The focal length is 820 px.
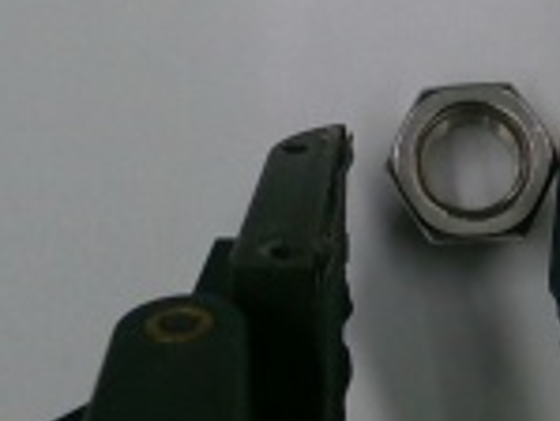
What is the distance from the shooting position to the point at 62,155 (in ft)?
0.44

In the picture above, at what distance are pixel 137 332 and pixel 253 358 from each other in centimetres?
1.1

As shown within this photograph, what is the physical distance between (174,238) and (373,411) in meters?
0.04

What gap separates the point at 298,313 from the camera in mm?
74

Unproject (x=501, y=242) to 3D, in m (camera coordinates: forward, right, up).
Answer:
(0.114, 0.031, -0.004)

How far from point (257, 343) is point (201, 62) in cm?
6.7

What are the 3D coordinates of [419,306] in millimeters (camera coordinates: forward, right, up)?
(120, 21, -14)

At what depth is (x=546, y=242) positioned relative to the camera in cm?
11.5

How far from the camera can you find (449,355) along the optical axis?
119mm

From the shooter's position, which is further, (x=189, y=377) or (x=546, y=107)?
(x=546, y=107)

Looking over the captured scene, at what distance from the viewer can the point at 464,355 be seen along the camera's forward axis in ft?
0.39

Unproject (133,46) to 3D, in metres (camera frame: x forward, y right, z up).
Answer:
(0.133, -0.023, 0.026)

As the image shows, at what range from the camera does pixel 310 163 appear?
9.1cm

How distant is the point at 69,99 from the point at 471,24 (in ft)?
0.21

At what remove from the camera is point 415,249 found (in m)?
0.12

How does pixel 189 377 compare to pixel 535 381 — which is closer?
pixel 189 377

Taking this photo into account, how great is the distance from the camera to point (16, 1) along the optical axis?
0.14m

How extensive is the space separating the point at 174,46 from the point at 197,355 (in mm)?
76

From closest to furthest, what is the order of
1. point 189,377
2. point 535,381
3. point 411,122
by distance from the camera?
point 189,377 → point 411,122 → point 535,381

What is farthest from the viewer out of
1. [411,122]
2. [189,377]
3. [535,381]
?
[535,381]

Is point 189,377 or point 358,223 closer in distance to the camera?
point 189,377

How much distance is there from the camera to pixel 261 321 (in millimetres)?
74
